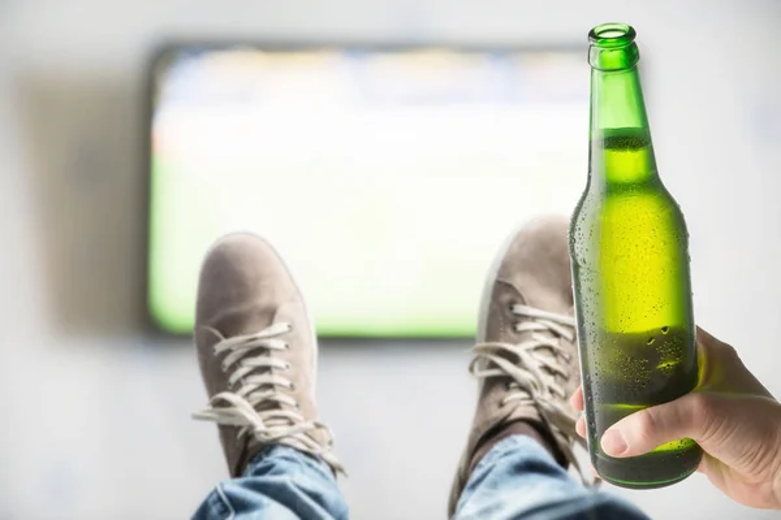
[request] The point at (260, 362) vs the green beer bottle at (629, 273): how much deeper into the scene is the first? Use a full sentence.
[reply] With the green beer bottle at (629, 273) set to zero depth, the point at (260, 362) sits at 0.330 m.
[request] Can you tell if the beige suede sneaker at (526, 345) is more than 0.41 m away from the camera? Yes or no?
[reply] Yes
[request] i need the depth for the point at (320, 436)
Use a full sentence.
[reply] Along the camera's viewing axis, the point at (320, 436) is 0.880 m out.
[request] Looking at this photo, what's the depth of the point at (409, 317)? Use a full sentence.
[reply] In this image, the depth of the point at (409, 317) is roughly 0.934 m.
